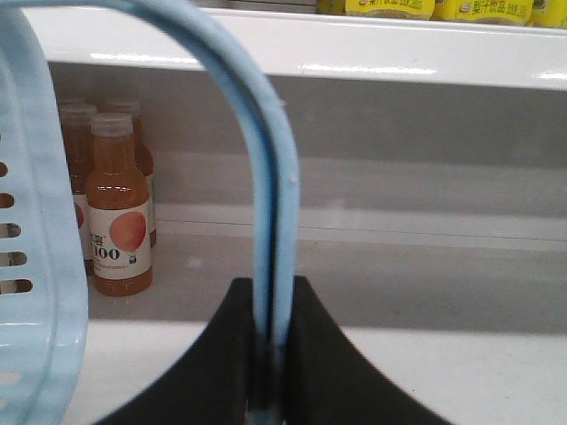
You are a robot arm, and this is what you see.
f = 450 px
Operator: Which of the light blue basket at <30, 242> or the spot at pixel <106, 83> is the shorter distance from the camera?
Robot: the light blue basket at <30, 242>
